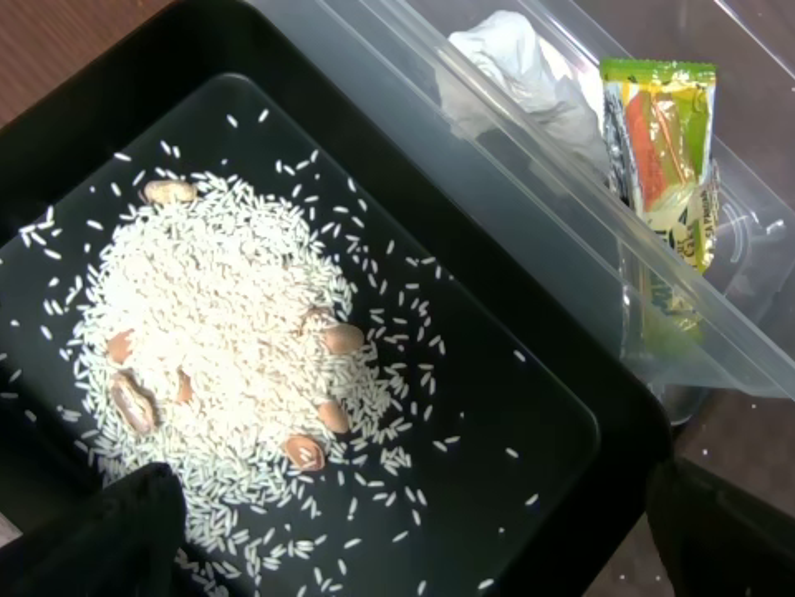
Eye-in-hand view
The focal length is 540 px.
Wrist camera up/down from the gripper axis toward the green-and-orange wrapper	up
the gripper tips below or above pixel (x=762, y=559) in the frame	above
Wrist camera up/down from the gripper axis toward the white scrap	up
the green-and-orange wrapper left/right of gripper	right
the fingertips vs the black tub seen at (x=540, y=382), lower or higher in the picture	lower
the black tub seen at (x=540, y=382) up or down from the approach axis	down
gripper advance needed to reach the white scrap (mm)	181
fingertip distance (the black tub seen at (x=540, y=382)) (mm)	165
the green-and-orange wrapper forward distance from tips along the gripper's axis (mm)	181
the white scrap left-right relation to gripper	right
